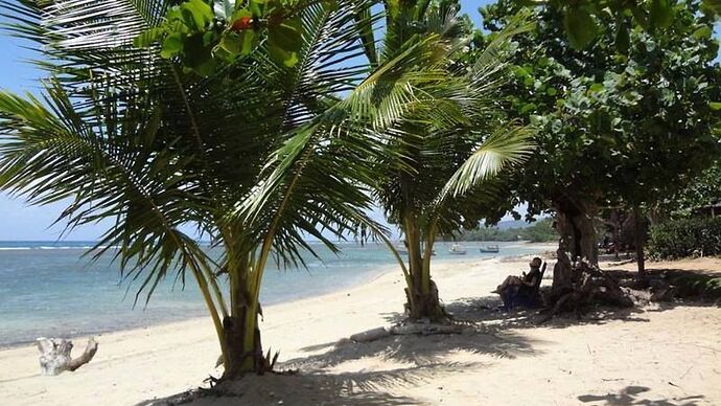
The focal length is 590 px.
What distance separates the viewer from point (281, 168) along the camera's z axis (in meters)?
3.55

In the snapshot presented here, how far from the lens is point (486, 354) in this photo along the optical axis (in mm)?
5895

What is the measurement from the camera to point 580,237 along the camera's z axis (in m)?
9.97

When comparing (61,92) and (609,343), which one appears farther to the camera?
(609,343)

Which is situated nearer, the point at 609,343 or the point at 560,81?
the point at 609,343

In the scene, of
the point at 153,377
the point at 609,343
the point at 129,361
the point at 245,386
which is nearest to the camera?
the point at 245,386

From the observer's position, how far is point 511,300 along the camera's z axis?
9.77m

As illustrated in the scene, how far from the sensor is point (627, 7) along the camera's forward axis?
1.85m

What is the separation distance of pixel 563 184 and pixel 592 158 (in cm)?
79

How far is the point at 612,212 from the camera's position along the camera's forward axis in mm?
25766

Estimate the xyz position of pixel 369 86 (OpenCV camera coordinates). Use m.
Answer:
(0.06, -0.79, 3.99)

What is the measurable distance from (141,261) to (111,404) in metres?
2.19

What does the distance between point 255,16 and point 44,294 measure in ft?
87.9

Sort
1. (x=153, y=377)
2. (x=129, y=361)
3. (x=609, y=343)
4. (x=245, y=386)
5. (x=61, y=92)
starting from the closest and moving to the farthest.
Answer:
1. (x=61, y=92)
2. (x=245, y=386)
3. (x=609, y=343)
4. (x=153, y=377)
5. (x=129, y=361)

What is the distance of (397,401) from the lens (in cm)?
425

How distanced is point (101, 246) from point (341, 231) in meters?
1.76

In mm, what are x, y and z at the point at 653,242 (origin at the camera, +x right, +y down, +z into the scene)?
(9962, 1332, 19969)

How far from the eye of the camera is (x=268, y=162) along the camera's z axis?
4.05m

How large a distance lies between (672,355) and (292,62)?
4956 millimetres

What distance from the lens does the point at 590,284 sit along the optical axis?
845 centimetres

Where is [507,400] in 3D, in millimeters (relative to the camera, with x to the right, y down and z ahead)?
(1039, 1393, 4156)

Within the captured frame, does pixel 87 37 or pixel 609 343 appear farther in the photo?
pixel 609 343

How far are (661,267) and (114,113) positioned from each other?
16016mm
